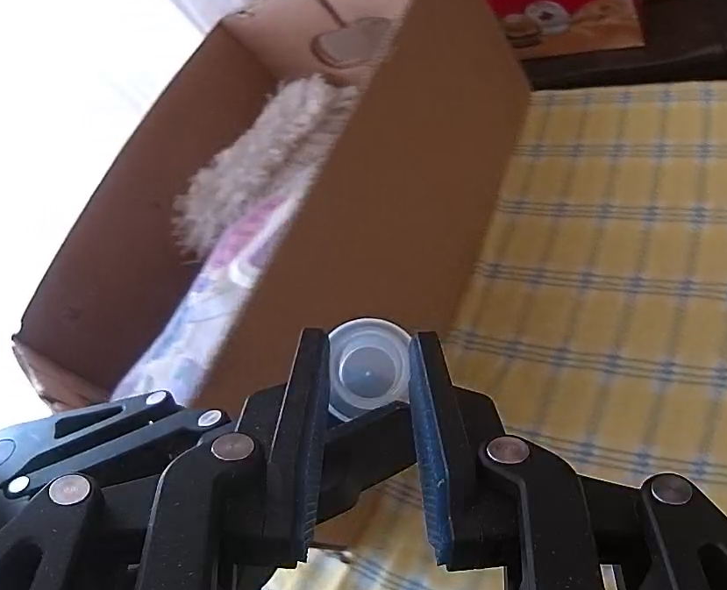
**At what distance from the camera does the surface at (393, 412) appear, in centimeters? Round it.**
13 centimeters

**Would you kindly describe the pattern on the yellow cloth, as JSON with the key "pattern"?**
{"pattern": "plaid"}

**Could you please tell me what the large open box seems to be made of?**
It seems to be made of brown cardboard.

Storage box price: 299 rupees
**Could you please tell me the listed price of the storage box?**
299 rupees

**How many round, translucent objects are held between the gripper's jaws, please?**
Just one

**Can you tell me which is farther away, the surface at (116, 444) or the surface at (135, 357)?**
the surface at (135, 357)

**Range to the surface at (625, 124), in centimeters? Round it.**
31 centimeters

**what depth is the open cardboard box at (381, 148) at
Measure in centimeters. Round it.**
24 centimeters

